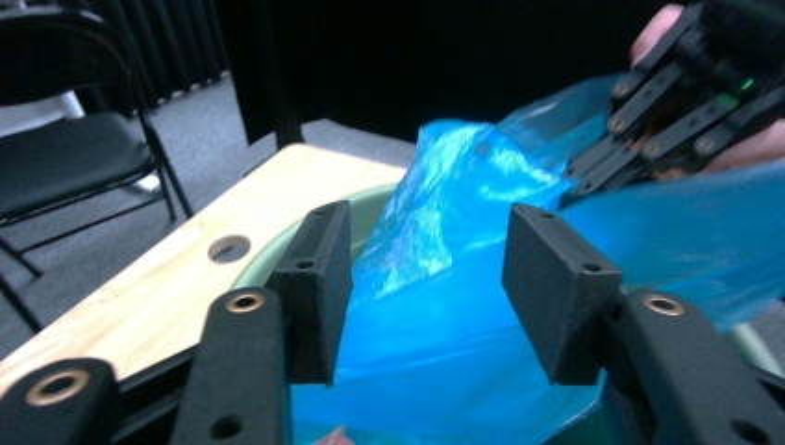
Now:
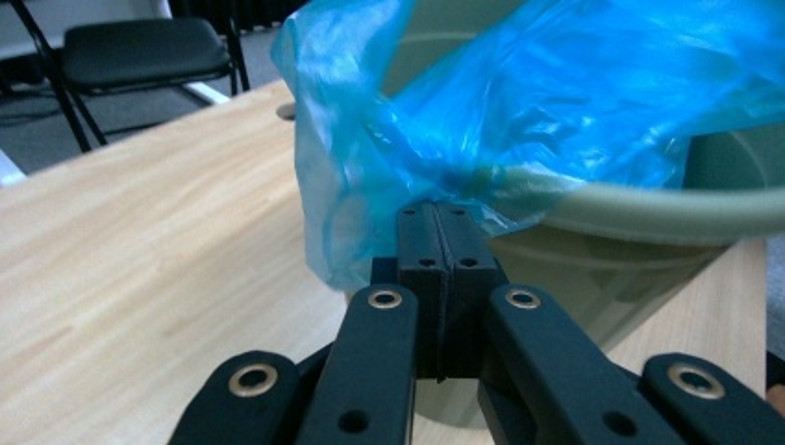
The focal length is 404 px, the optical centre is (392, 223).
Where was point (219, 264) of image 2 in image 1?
out of view
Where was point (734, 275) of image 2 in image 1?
hidden
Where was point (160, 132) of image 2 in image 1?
[80, 313]
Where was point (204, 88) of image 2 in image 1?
hidden
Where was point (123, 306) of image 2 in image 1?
out of view
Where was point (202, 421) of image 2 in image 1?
on the gripper
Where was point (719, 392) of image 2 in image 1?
on the gripper
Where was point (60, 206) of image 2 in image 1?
out of view
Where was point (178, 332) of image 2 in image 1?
out of view
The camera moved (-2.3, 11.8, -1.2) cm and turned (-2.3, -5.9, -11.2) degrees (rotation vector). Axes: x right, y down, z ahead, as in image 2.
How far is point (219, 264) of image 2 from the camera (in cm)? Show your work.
Match in image 1: out of view, so can't triangulate
Depth by eye ≈ 31.9 cm
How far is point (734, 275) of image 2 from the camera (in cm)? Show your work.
Match in image 1: hidden, so can't triangulate
Depth by eye ≈ 35.8 cm
